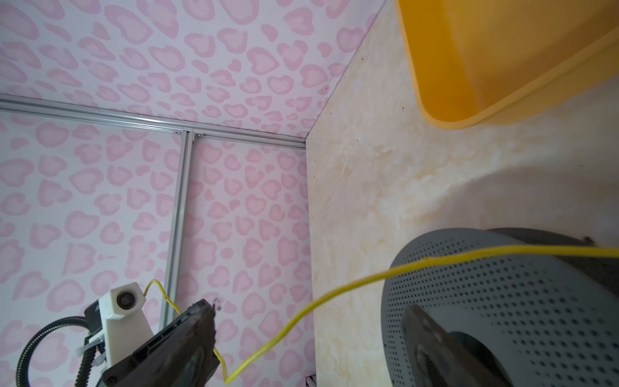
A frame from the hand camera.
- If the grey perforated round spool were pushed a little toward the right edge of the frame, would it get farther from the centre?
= yes
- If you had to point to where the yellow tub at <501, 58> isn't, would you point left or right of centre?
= left
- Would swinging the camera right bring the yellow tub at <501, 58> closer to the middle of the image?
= yes
